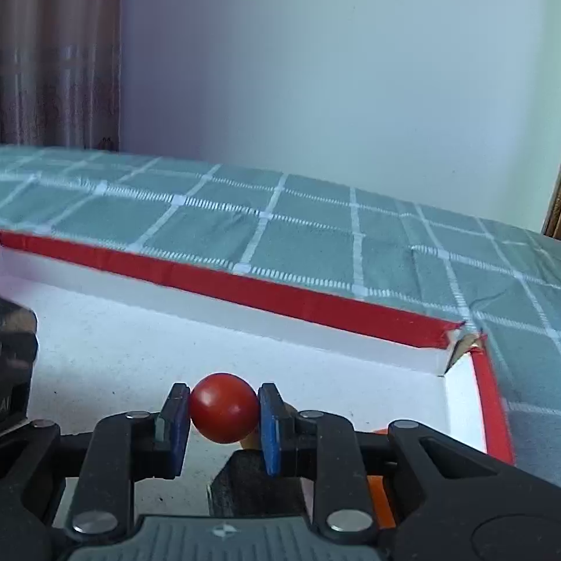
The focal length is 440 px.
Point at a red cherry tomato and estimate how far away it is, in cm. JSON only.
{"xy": [222, 400], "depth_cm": 12.6}
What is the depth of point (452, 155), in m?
0.86
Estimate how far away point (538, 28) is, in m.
0.62
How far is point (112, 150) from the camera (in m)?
1.31
